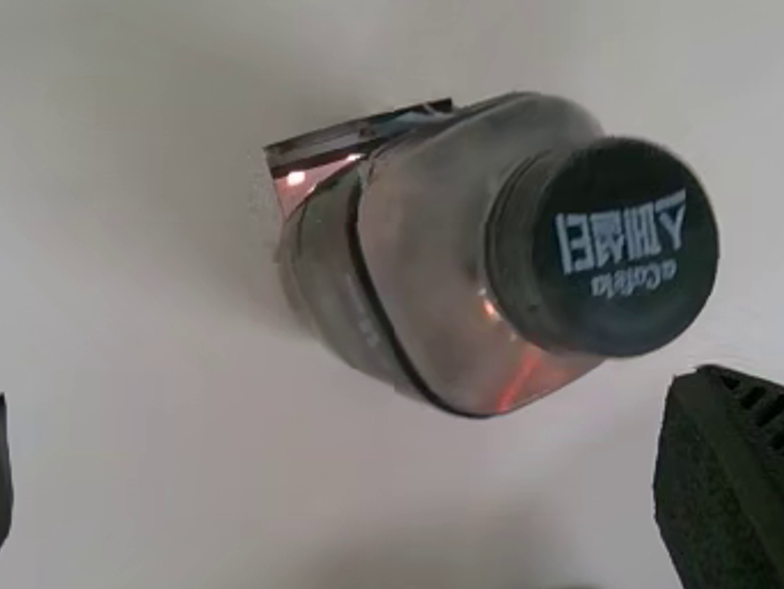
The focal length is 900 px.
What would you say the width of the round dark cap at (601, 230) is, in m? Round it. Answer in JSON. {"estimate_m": 0.04}
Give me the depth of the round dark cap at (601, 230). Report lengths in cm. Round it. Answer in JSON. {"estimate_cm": 16}
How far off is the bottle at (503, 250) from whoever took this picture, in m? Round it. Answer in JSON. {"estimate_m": 0.17}
